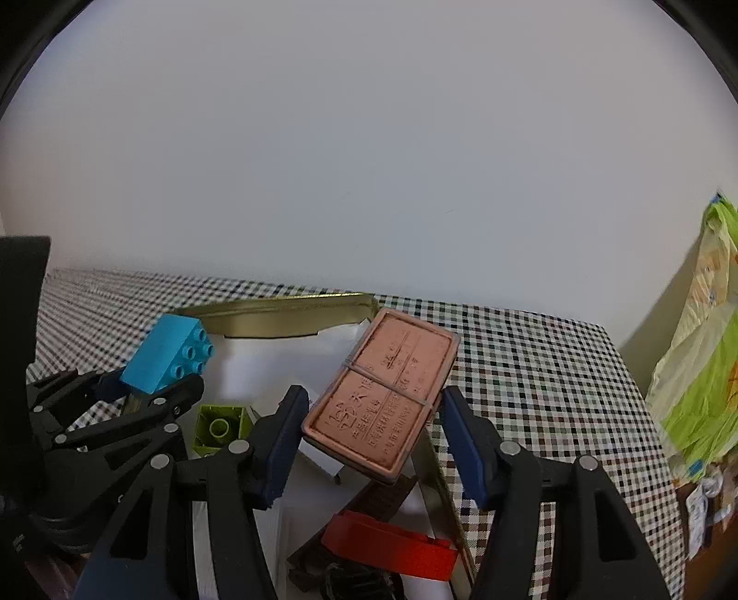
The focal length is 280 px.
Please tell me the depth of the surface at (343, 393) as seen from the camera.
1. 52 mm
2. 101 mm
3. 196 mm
2
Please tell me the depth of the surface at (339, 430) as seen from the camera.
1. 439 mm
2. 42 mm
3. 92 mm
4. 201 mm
3
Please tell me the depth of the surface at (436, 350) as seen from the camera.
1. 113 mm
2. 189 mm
1
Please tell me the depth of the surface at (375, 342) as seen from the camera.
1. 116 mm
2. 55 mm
1
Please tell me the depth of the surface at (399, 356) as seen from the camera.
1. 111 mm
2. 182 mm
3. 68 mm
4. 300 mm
1
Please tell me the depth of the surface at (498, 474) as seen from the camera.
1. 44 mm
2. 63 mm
2
